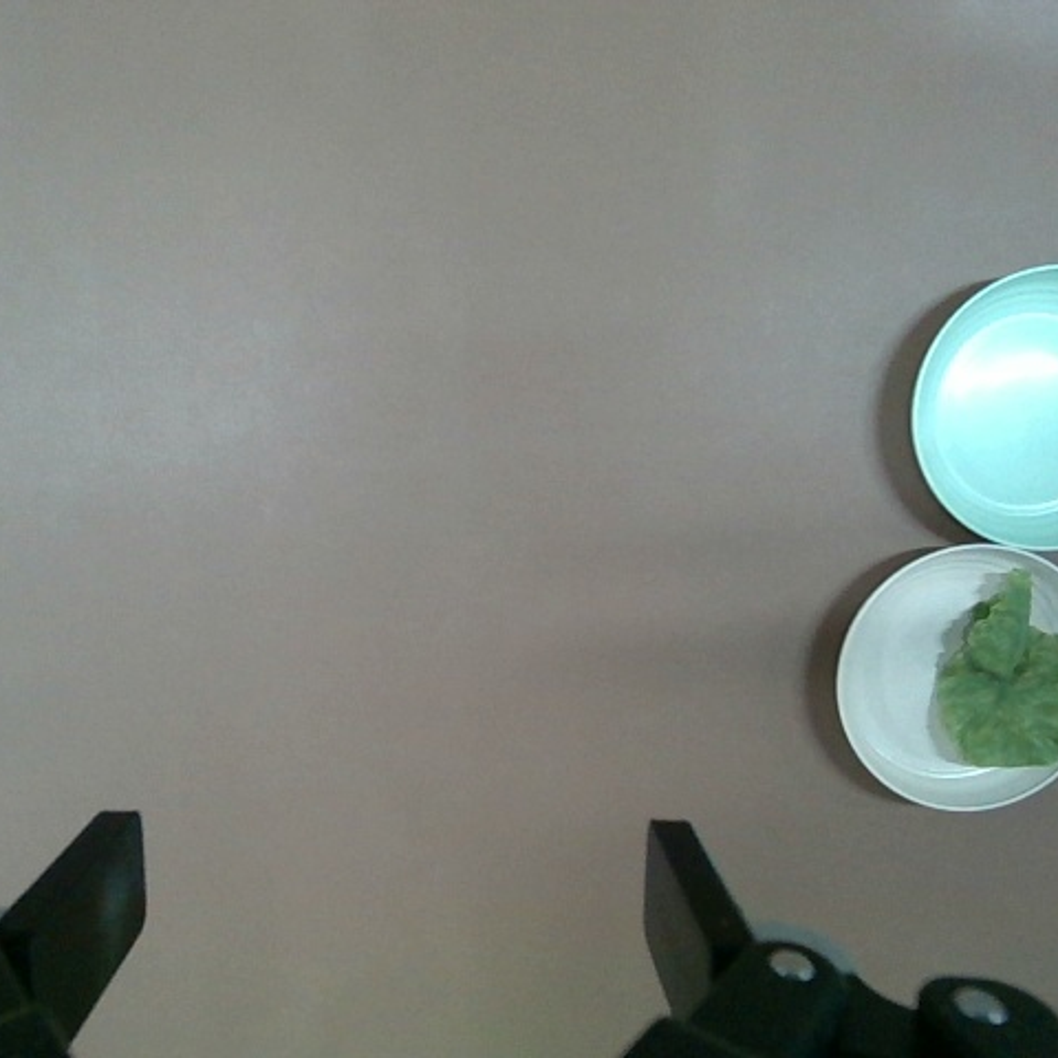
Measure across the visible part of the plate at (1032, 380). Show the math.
Real size ≈ 19.5 cm
Opposite edges: (1030, 270), (1030, 547)
Size in pixels = 547 − 270 = 277 px
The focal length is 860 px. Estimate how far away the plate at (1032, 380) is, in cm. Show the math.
Depth = focal length × real size / size in pixels = 860 × 19.5 / 277 = 60.5 cm
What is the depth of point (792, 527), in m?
0.62
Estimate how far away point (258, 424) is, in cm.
61.3
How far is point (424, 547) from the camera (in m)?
0.62
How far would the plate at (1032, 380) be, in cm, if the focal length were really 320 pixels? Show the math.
Depth = focal length × real size / size in pixels = 320 × 19.5 / 277 = 22.5 cm
